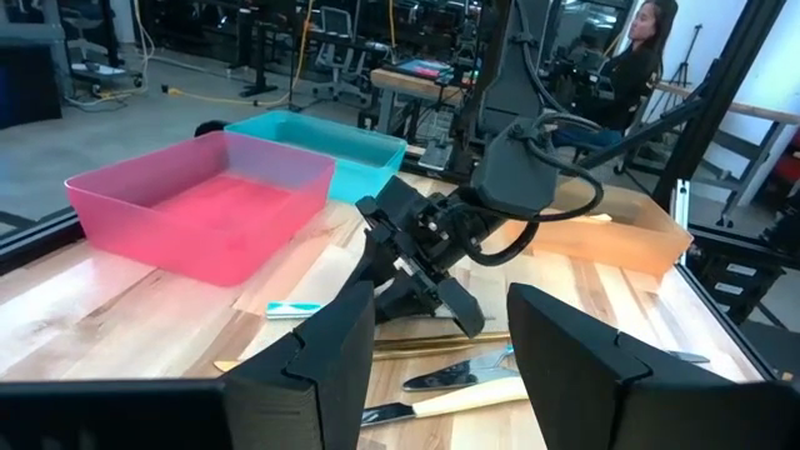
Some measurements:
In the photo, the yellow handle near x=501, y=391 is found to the right of the gripper.
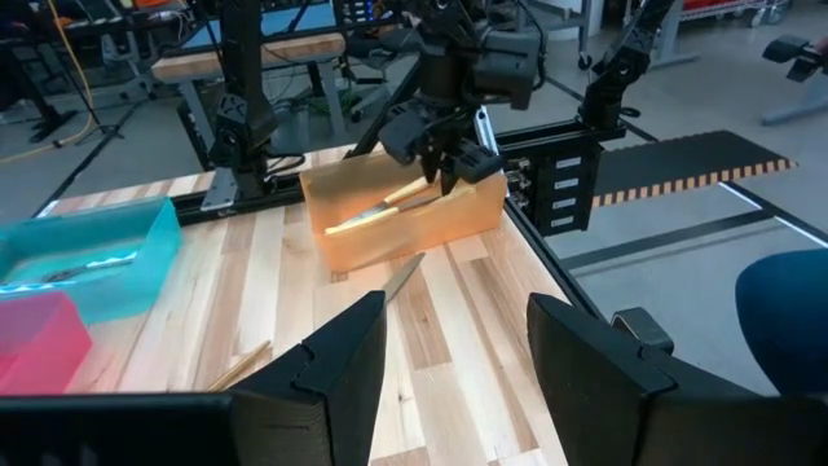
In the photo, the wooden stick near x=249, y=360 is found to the left of the gripper.
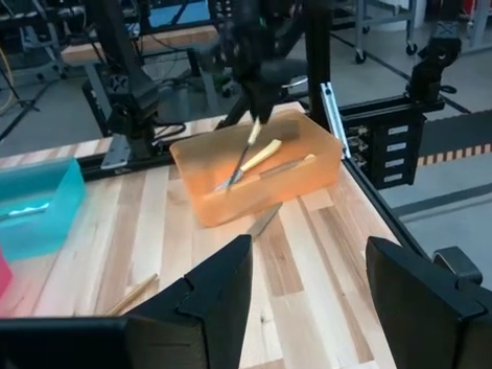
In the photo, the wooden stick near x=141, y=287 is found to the left of the gripper.
